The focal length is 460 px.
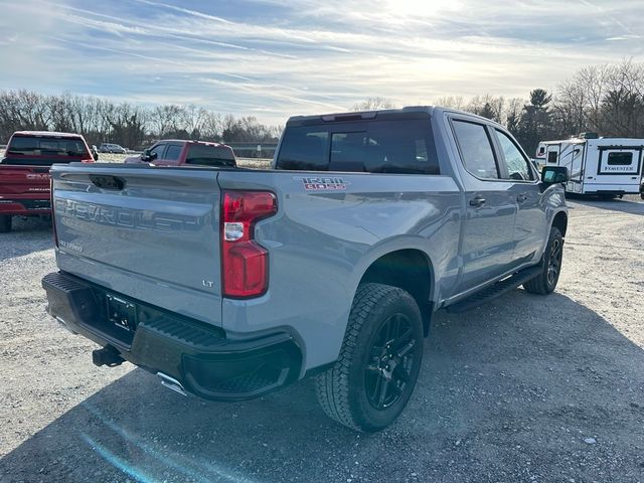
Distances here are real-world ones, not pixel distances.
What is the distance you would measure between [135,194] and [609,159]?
66.4ft

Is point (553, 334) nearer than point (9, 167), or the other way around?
point (553, 334)

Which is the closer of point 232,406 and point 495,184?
point 232,406

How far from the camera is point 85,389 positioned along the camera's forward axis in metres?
3.29

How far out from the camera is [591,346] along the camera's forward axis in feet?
14.1

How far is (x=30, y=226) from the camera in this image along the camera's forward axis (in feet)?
32.4

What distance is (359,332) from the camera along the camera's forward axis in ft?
8.38

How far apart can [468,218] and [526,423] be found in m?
1.46

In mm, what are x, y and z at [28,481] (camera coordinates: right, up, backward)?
(-1501, -1228, -2377)

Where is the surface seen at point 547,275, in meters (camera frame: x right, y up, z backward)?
(2.78, -0.41, -5.71)

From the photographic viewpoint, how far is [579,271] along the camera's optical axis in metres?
7.19

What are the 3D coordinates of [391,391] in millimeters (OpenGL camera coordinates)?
(445, -958, -2957)

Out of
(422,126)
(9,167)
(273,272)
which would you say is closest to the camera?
(273,272)

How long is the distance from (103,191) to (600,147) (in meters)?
20.0

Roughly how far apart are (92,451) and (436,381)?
7.81 feet

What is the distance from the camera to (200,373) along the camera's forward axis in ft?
6.59

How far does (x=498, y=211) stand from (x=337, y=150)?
1.49 m

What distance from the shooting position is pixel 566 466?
8.52 ft

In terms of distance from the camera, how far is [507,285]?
4.44m

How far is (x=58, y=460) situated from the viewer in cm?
255

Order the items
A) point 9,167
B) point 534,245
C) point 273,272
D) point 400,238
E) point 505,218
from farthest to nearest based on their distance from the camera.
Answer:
point 9,167, point 534,245, point 505,218, point 400,238, point 273,272

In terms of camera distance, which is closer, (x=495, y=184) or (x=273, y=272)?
(x=273, y=272)

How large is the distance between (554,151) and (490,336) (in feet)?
63.1
